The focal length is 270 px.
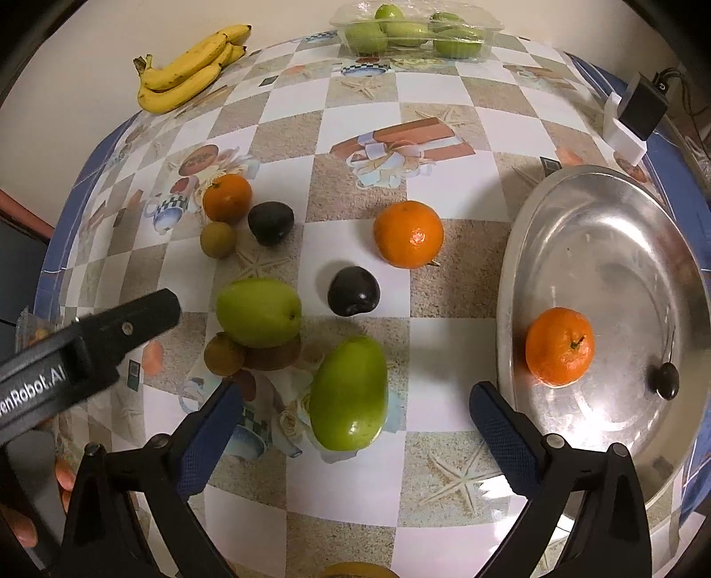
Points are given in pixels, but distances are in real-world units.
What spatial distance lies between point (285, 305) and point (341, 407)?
5.5 cm

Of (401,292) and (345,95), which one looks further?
(345,95)

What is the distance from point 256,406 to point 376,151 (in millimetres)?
189

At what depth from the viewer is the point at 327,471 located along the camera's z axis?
0.435 ft

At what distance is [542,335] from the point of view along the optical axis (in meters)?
0.11

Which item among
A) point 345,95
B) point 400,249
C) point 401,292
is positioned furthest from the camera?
point 345,95

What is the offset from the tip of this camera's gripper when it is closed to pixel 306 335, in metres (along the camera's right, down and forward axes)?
(-0.028, -0.019, 0.024)

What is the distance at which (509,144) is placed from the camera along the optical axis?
158mm

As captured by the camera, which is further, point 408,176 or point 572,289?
point 408,176

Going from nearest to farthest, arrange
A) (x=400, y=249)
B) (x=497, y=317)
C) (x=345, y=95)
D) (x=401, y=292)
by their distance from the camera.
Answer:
1. (x=497, y=317)
2. (x=400, y=249)
3. (x=401, y=292)
4. (x=345, y=95)

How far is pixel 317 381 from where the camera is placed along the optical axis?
0.12 meters

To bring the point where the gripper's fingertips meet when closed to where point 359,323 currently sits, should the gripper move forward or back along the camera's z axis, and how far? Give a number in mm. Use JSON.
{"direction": "forward", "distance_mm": 21}

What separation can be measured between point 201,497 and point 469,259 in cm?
24.3

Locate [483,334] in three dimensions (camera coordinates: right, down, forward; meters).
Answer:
(0.070, 0.016, 0.136)

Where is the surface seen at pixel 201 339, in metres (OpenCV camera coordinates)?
(-0.105, 0.023, 0.166)

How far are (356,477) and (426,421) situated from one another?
0.05 meters

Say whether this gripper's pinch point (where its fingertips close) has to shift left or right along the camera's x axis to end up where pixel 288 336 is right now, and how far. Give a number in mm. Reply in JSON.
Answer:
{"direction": "left", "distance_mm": 34}

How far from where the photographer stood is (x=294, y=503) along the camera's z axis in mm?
130

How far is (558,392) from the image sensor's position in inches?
4.66

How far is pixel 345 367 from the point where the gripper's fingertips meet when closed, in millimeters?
16

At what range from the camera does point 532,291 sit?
0.428 ft

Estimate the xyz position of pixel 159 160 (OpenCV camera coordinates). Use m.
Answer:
(-0.238, -0.177, 0.234)

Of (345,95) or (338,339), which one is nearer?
(338,339)

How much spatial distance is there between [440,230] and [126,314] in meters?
0.15

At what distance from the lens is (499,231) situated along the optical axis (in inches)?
5.77

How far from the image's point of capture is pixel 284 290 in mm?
131

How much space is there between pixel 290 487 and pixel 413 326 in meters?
0.12
